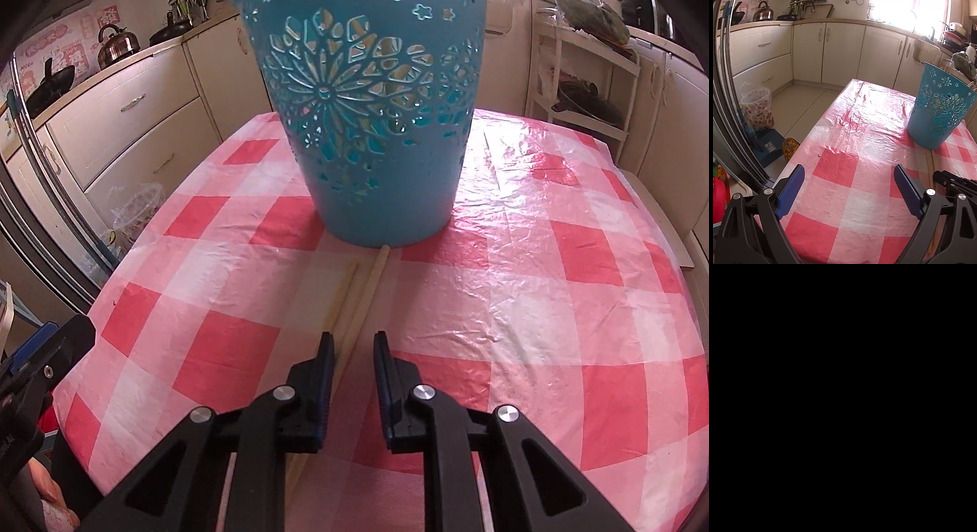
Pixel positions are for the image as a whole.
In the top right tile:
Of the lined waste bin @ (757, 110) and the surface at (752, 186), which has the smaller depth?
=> the surface at (752, 186)
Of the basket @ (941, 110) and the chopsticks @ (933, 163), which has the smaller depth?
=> the basket
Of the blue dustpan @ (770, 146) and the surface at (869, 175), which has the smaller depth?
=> the surface at (869, 175)
